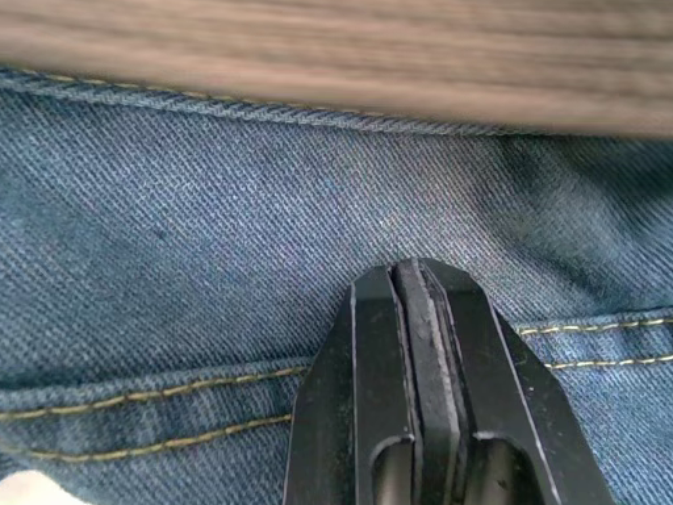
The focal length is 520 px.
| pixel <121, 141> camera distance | 8.4 centimeters |
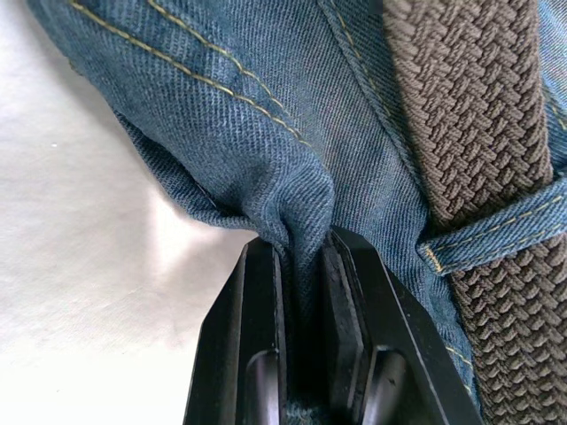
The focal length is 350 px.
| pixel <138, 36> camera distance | 6.1 centimeters |
